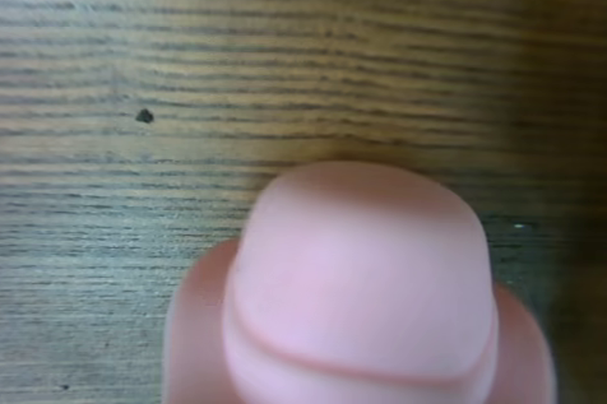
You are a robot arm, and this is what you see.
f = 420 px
### Please give the horizontal and the vertical move that line up the jaws with the pink toy @ x=337, y=310. [centimetres] No need to be exact. Number only. Count right and down as positive.
[+0, -3]

